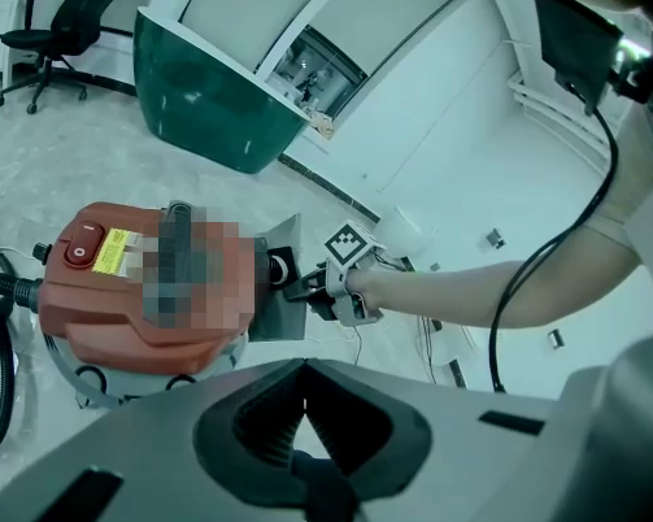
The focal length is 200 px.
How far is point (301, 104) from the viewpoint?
1.542 meters

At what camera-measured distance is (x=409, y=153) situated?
199.6 centimetres

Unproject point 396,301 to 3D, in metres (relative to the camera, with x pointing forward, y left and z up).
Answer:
(0.295, -0.108, -0.062)

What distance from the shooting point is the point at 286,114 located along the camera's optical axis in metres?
0.927

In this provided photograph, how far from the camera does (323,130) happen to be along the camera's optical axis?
1.663 meters

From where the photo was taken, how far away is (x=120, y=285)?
0.125 m

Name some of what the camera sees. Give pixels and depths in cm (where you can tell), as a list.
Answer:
- vacuum cleaner (140, 291): 13.6 cm
- green desk (217, 104): 75.9 cm
- office chair (74, 18)

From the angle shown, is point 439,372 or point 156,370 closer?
point 156,370

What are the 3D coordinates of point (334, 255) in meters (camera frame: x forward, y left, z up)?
(0.308, -0.012, 0.009)

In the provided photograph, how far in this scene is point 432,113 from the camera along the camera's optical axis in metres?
1.661

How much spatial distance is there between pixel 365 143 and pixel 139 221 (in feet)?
6.896

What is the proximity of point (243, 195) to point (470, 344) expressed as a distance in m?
1.766

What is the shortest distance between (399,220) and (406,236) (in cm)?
21.0

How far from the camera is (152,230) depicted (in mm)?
178

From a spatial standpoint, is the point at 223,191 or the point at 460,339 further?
the point at 460,339

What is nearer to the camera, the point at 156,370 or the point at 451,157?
the point at 156,370

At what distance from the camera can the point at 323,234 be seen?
57.11 inches

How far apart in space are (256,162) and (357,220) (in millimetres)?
1335
